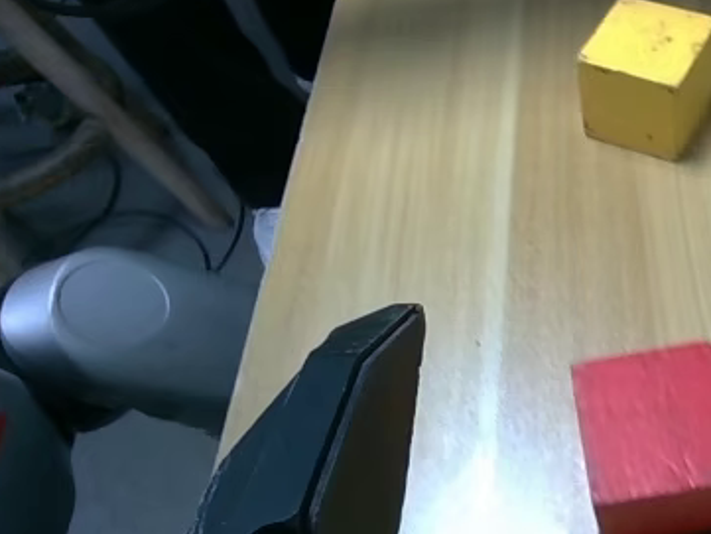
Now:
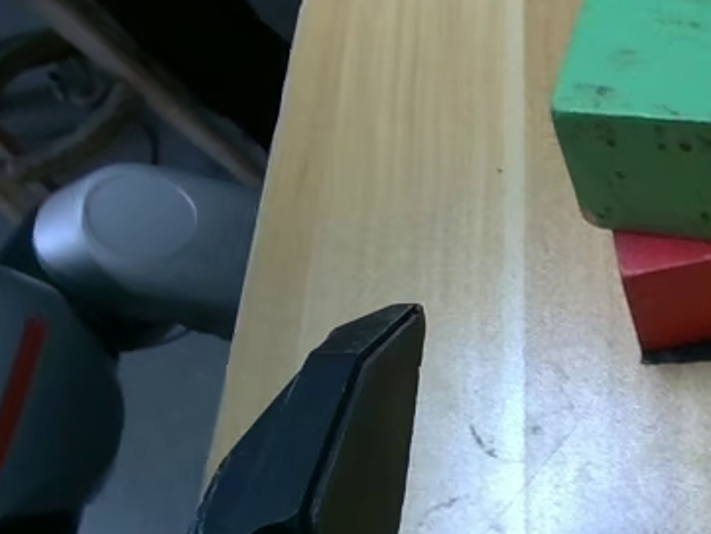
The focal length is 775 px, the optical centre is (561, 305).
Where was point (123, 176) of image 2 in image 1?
[98, 261]
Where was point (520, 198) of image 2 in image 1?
[498, 375]
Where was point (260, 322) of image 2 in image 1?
hidden
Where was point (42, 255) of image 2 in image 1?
[7, 338]
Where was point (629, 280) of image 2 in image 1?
[597, 506]
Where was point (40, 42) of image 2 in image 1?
[10, 68]
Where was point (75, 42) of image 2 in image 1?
[48, 76]
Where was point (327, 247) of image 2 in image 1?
hidden
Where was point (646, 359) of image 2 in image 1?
out of view
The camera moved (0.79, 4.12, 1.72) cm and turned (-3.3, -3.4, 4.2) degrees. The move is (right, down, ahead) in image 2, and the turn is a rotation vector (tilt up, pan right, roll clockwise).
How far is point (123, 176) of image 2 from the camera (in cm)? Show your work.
In image 1: (98, 261)
Lens distortion: small
Corrected for the turn = (98, 261) rotated by (3.3, 3.4, -4.2) degrees = (153, 250)
Shift in y = 250 - 176 = 74 px
Pixels from centre = 250 - 305 = -55 px
Depth = (focal length * move down - pixels from centre * move ahead) / shift = (775 * 4.12 - (-55) * 1.72) / 74 = (3193 - (-94.6)) / 74 = 3287.6 / 74 = 44.4 cm
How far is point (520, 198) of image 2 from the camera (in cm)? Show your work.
In image 1: (498, 375)
Lens distortion: small
Corrected for the turn = (498, 375) rotated by (3.3, 3.4, -4.2) degrees = (548, 333)
Shift in y = 333 - 198 = 135 px
Pixels from centre = 333 - 305 = 28 px
Depth = (focal length * move down - pixels from centre * move ahead) / shift = (775 * 4.12 - 28 * 1.72) / 135 = (3193 - 48.16) / 135 = 3144.84 / 135 = 23.3 cm
